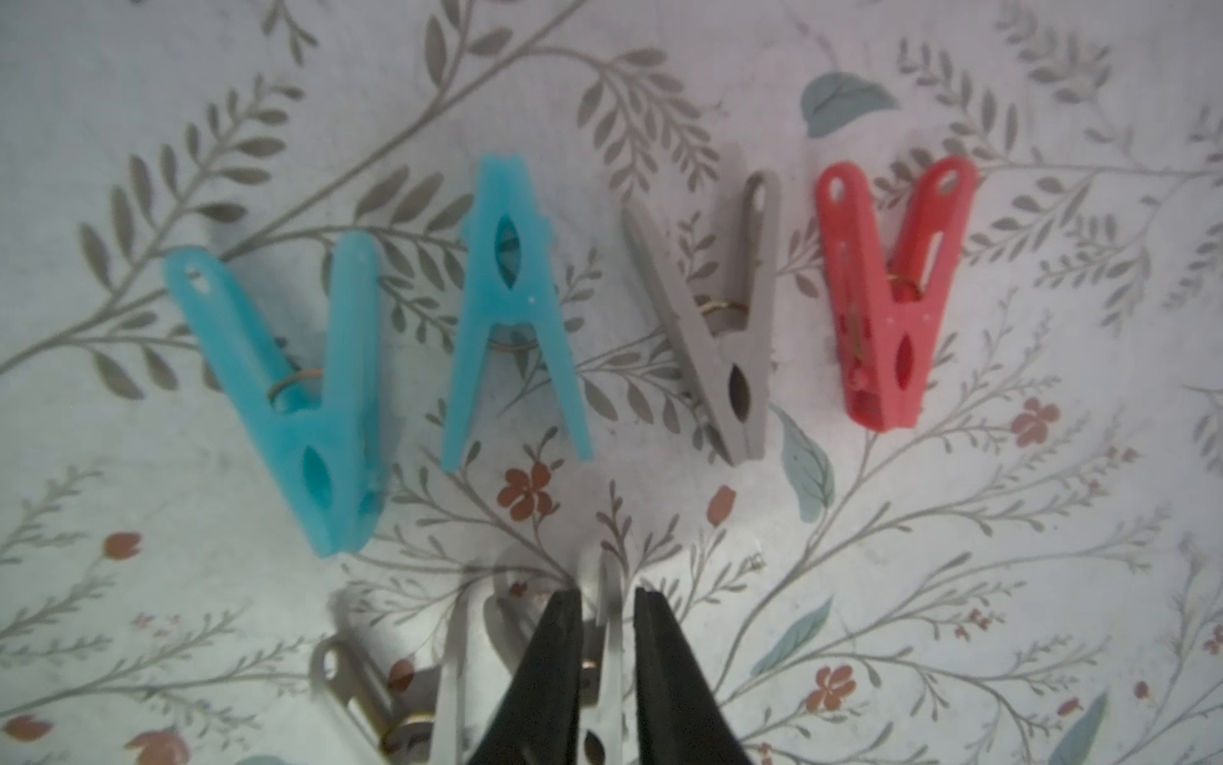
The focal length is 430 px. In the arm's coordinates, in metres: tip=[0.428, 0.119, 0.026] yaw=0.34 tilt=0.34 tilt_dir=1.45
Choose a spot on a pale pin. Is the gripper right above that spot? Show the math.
Pale pin: pixel (609, 635)
Where the gripper would land: (602, 585)
Error right in the picture ≈ 0.001 m
Error up in the picture ≈ -0.009 m
Picture right, in the arm's axes = (cos(yaw), sin(yaw)) = (cos(0.34), sin(0.34)) = (0.943, 0.333)
Picture up, in the arm's axes = (-sin(yaw), cos(yaw)) = (-0.333, 0.943)
Move = error right × picture right + error up × picture up = 0.001 × (0.943, 0.333) + (-0.009) × (-0.333, 0.943) = (0.004, -0.008) m
Goal = tip + move = (0.428, 0.119) + (0.004, -0.008) = (0.432, 0.111) m
Distance to move = √(0.004² + (-0.008)²) = 0.009 m
Lined up (within 0.02 m)? 0.009 < 0.02, so yes
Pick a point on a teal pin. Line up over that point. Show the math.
Teal pin: pixel (311, 398)
Where the gripper would land: (602, 585)
Error right in the picture ≈ -0.058 m
Error up in the picture ≈ 0.047 m
Picture right, in the arm's axes = (cos(yaw), sin(yaw)) = (cos(0.34), sin(0.34)) = (0.943, 0.333)
Picture up, in the arm's axes = (-sin(yaw), cos(yaw)) = (-0.333, 0.943)
Move = error right × picture right + error up × picture up = -0.058 × (0.943, 0.333) + 0.047 × (-0.333, 0.943) = (-0.070, 0.025) m
Goal = tip + move = (0.428, 0.119) + (-0.070, 0.025) = (0.358, 0.144) m
Distance to move = √((-0.070)² + 0.025²) = 0.074 m
Lined up to begin with (within 0.02 m)? 0.074 ≥ 0.02, so no
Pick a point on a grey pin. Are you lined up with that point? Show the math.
Grey pin: pixel (732, 357)
Where the gripper would land: (602, 585)
Error right in the picture ≈ 0.025 m
Error up in the picture ≈ 0.055 m
Picture right, in the arm's axes = (cos(yaw), sin(yaw)) = (cos(0.34), sin(0.34)) = (0.943, 0.333)
Picture up, in the arm's axes = (-sin(yaw), cos(yaw)) = (-0.333, 0.943)
Move = error right × picture right + error up × picture up = 0.025 × (0.943, 0.333) + 0.055 × (-0.333, 0.943) = (0.005, 0.060) m
Goal = tip + move = (0.428, 0.119) + (0.005, 0.060) = (0.433, 0.179) m
Distance to move = √(0.005² + 0.060²) = 0.060 m
Lined up (within 0.02 m)? 0.060 ≥ 0.02, so no
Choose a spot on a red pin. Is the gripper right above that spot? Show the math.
Red pin: pixel (893, 297)
Where the gripper would land: (602, 585)
Error right in the picture ≈ 0.065 m
Error up in the picture ≈ 0.066 m
Picture right, in the arm's axes = (cos(yaw), sin(yaw)) = (cos(0.34), sin(0.34)) = (0.943, 0.333)
Picture up, in the arm's axes = (-sin(yaw), cos(yaw)) = (-0.333, 0.943)
Move = error right × picture right + error up × picture up = 0.065 × (0.943, 0.333) + 0.066 × (-0.333, 0.943) = (0.039, 0.084) m
Goal = tip + move = (0.428, 0.119) + (0.039, 0.084) = (0.467, 0.203) m
Distance to move = √(0.039² + 0.084²) = 0.093 m
Lined up (within 0.02 m)? 0.093 ≥ 0.02, so no
